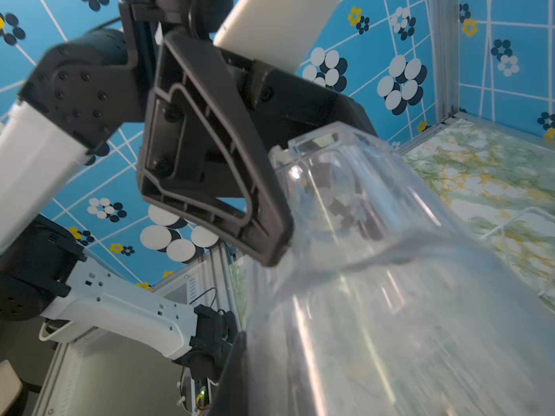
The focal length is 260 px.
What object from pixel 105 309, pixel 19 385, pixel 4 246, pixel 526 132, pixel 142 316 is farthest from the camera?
pixel 19 385

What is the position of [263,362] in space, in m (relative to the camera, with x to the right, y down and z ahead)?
(-0.004, 0.040, 0.074)

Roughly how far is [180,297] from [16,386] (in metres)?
0.79

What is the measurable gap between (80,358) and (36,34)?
0.73 m

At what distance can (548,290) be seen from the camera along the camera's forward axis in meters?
0.39

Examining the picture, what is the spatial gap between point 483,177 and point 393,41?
0.34 metres

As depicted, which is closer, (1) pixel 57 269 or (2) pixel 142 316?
(1) pixel 57 269

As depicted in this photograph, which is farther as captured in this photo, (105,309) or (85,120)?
(105,309)

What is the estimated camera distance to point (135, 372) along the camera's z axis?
600mm

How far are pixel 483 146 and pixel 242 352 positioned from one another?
0.69 m

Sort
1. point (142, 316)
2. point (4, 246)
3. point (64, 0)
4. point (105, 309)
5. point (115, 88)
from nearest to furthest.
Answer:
point (115, 88) < point (4, 246) < point (105, 309) < point (142, 316) < point (64, 0)

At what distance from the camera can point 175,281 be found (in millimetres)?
735

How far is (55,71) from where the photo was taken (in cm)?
15.9

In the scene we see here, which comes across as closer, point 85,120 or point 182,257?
point 85,120

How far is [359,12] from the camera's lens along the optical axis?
555 millimetres

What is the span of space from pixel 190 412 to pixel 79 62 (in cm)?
55.2

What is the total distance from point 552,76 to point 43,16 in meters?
0.91

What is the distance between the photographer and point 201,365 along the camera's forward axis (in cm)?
42.3

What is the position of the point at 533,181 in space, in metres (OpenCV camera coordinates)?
(0.454, -0.046, 0.490)

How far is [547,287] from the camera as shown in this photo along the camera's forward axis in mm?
392

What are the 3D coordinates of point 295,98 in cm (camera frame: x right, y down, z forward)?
(1.0, -5.5, 13.8)

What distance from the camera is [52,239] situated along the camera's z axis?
0.29 m

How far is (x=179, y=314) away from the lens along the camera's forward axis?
407 mm
